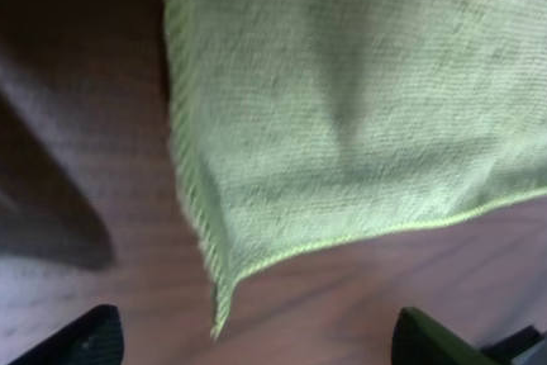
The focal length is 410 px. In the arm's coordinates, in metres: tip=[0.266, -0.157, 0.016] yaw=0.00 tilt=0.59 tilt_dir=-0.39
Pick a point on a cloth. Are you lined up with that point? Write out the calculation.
Cloth: pixel (400, 83)
Spot straight below the gripper: (194, 240)
Error right in the image ≈ 0.067 m
Error up in the image ≈ 0.034 m
Image right, in the arm's axes = (cos(yaw), sin(yaw)) = (cos(0.00), sin(0.00)) = (1.000, 0.000)
Image up, in the arm's axes = (-sin(yaw), cos(yaw)) = (0.000, 1.000)
Move = error right × image right + error up × image up = 0.067 × (1.000, 0.000) + 0.034 × (0.000, 1.000) = (0.067, 0.034) m
Goal = tip + move = (0.266, -0.157) + (0.067, 0.034) = (0.333, -0.123) m
Distance to move = √(0.067² + 0.034²) = 0.075 m
Lined up (within 0.02 m)? 0.075 ≥ 0.02, so no
